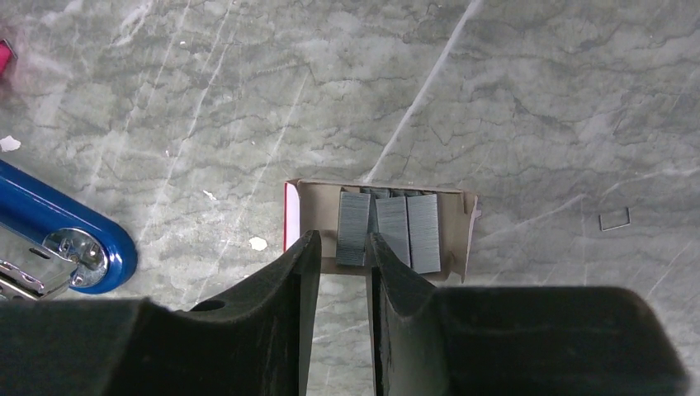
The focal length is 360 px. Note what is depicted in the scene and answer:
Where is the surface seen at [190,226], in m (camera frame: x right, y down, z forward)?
(-0.075, 0.014, 0.160)

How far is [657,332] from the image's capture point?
3.2 cm

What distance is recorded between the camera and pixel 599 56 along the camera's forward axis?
138 mm

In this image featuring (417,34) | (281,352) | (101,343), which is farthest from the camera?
(417,34)

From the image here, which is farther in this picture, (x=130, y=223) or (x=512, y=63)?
(x=130, y=223)

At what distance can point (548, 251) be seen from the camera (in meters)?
0.161

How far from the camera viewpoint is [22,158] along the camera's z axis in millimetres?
152

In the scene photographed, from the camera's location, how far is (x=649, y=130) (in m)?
0.146

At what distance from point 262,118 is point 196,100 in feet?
0.091

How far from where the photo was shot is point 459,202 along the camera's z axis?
6.11 inches

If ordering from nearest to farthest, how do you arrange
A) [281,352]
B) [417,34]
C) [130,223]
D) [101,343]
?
[101,343], [281,352], [417,34], [130,223]

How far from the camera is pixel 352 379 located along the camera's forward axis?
183 millimetres

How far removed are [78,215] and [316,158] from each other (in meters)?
0.106

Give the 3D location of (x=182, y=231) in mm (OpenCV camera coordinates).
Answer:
(-79, 16, 161)

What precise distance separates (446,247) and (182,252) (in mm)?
120

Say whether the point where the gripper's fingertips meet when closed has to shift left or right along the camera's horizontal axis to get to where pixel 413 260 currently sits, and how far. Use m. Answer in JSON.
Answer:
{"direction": "right", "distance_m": 0.031}

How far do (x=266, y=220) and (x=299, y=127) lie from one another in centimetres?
4.4

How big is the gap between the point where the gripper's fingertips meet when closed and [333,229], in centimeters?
1.1

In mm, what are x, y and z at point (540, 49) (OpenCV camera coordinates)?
(71, -57, 138)

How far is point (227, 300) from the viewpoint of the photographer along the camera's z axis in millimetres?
80

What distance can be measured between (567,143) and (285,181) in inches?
4.70

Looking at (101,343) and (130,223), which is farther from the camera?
(130,223)

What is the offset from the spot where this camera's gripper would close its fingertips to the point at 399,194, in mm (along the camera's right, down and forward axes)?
(24, -20, 5)

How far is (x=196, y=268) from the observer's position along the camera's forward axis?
16.6 cm

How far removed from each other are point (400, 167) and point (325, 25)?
0.063 m

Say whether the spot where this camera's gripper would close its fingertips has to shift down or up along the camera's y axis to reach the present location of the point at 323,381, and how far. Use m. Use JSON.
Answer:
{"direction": "down", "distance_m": 0.077}

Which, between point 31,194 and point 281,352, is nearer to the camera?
point 281,352
